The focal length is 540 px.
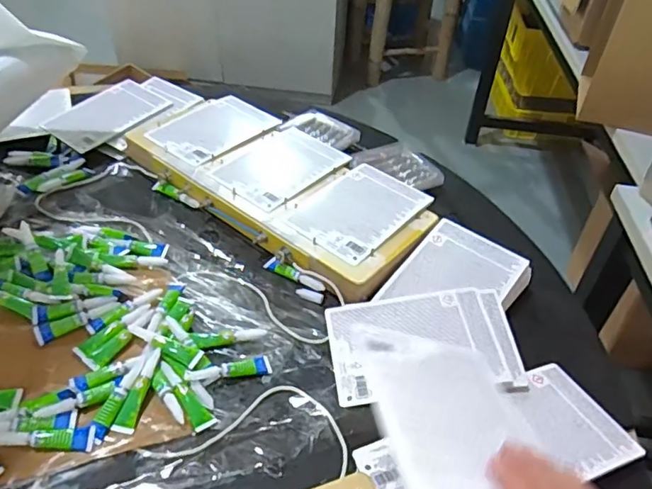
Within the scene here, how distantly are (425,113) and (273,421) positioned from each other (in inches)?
95.74

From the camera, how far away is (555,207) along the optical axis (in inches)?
81.03

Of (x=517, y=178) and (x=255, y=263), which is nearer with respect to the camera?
(x=255, y=263)

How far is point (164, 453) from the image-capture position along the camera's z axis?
46.5cm

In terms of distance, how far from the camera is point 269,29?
236.7 cm

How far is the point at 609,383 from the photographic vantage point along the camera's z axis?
4.723 ft

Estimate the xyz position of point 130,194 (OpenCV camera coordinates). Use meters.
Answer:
(-0.263, -0.067, 0.731)

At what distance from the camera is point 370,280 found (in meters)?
0.595

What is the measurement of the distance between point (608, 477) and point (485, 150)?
2054mm

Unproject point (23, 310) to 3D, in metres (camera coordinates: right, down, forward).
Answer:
(-0.308, 0.067, 0.554)

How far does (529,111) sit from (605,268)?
65.84 inches

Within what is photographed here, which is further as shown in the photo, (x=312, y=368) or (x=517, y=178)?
(x=517, y=178)

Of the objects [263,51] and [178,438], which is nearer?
[178,438]

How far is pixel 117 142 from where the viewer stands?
0.788 metres

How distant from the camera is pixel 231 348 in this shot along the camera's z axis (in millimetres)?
553

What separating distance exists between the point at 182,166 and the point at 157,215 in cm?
7.7

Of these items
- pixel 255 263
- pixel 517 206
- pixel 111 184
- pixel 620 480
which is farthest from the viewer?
pixel 517 206

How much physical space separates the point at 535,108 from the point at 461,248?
1936 millimetres

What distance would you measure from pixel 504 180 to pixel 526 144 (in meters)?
0.415

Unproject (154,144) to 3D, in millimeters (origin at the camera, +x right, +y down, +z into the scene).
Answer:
(-239, -140, 757)

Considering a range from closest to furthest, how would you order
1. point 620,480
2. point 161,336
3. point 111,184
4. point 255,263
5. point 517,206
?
1. point 620,480
2. point 161,336
3. point 255,263
4. point 111,184
5. point 517,206

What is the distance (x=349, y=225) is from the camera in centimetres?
64.3

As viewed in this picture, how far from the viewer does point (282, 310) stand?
0.599 metres
